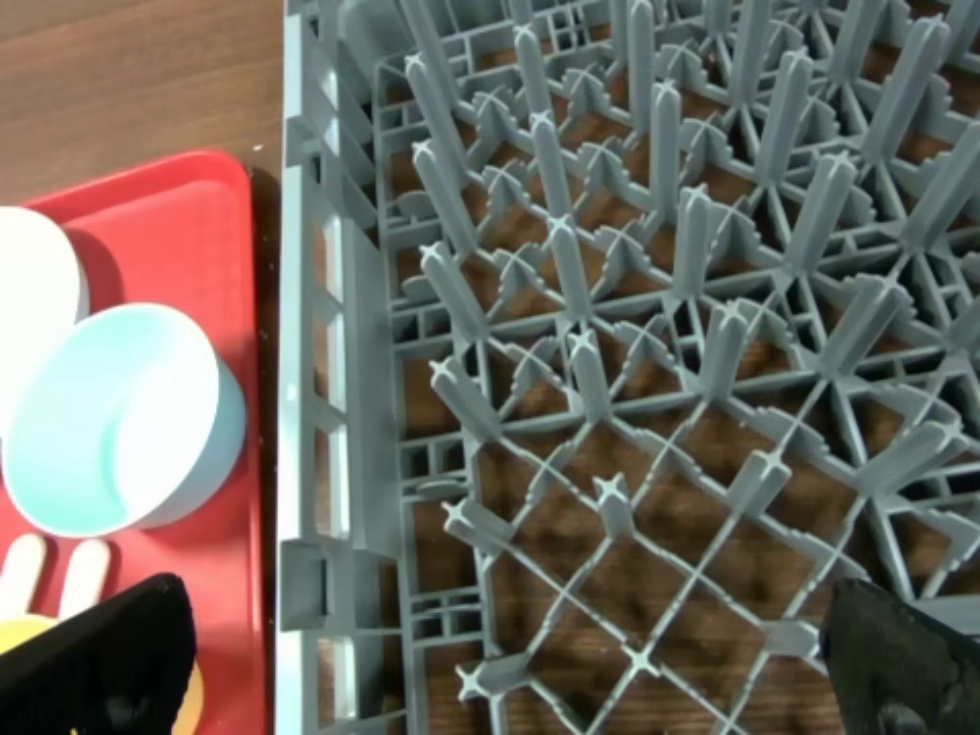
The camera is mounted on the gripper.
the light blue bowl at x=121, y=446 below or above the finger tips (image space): above
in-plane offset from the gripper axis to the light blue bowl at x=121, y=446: 21.5cm to the left; 12.0cm down
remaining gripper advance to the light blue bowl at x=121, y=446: 23.9cm
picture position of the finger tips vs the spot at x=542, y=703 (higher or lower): higher
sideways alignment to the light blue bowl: 21.5cm to the left
